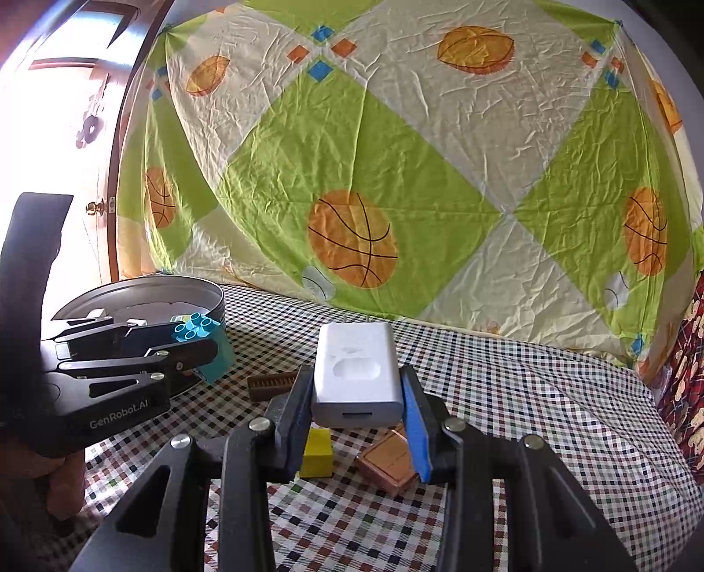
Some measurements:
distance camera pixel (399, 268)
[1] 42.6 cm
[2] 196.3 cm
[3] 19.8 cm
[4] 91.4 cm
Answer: 1
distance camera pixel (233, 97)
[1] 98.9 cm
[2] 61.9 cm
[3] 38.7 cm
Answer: 3
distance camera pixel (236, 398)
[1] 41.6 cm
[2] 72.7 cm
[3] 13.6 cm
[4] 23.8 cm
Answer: 4
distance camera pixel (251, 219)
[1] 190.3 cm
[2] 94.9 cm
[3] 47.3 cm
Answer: 3
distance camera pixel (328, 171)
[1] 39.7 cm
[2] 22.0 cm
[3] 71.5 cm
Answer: 1
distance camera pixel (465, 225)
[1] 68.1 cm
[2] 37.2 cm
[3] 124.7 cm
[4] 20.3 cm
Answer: 2
